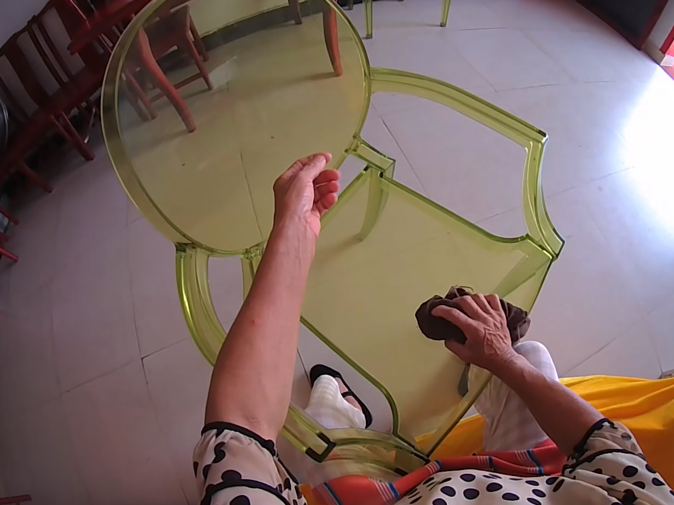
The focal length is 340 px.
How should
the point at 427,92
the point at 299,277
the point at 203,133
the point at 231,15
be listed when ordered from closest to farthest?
1. the point at 299,277
2. the point at 427,92
3. the point at 203,133
4. the point at 231,15

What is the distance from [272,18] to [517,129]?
6.570 ft

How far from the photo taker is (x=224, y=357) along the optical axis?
0.300m

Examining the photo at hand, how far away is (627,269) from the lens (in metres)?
0.951

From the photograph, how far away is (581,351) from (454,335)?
0.751 m

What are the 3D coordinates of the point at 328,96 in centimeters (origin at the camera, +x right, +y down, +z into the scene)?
(-5.3, -65.1, 129.3)

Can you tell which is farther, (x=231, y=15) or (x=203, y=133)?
(x=231, y=15)

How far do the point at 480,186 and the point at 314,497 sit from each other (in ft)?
3.662

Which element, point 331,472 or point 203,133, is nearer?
point 331,472

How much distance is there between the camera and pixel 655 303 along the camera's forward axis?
2.926 feet

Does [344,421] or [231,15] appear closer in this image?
[344,421]

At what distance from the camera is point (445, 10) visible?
155.5 cm

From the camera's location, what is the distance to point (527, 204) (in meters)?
0.521

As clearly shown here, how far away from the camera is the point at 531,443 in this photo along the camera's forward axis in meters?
0.385

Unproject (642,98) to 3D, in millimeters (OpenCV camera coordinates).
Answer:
(2131, -1224, 1478)

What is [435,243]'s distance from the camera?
1.071 metres

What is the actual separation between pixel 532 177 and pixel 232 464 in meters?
0.578

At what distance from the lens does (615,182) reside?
3.720 feet

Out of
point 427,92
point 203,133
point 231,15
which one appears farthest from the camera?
point 231,15

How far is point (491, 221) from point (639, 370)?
0.824 metres

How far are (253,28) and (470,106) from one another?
1.975 meters

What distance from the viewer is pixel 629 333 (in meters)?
0.864

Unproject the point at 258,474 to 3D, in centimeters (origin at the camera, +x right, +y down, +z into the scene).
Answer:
(-6.8, 17.1, 21.7)
